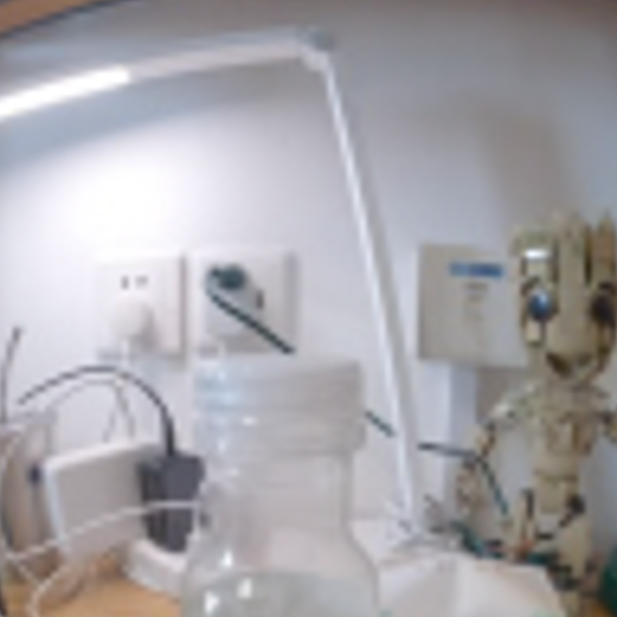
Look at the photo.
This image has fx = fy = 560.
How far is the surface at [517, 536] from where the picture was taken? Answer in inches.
12.3 in.

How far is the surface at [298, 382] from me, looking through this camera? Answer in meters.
0.095 m.

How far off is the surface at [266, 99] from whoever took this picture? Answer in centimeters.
46.4 cm.

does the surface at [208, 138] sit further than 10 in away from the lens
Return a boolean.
True

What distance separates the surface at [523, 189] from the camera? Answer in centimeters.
43.5 cm.

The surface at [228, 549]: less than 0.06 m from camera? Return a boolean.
False

